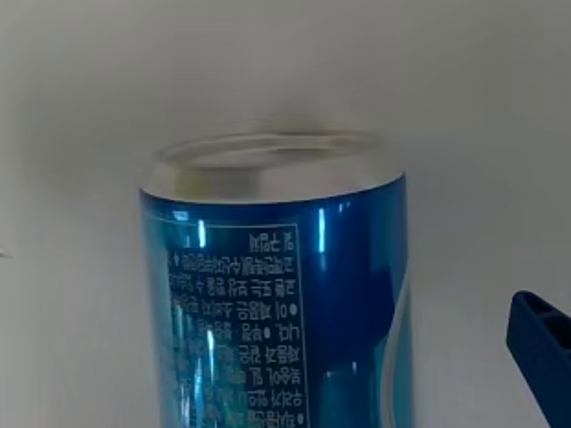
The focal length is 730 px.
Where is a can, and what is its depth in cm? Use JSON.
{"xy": [279, 408], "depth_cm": 12.3}
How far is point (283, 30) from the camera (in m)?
0.167
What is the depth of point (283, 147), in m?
0.164
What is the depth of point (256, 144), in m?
0.167
